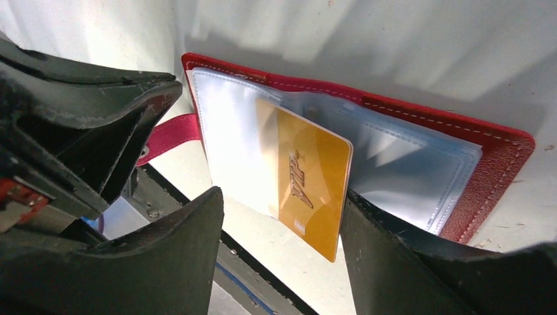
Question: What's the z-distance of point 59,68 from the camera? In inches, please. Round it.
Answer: Close to 4 in.

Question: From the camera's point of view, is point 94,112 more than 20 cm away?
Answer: Nope.

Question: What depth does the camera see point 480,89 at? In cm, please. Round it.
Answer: Roughly 9 cm.

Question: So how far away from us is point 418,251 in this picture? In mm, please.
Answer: Roughly 67 mm from the viewpoint.

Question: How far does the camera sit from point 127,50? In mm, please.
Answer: Roughly 185 mm from the viewpoint.

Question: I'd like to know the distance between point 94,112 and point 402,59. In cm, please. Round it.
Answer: Just about 11 cm.

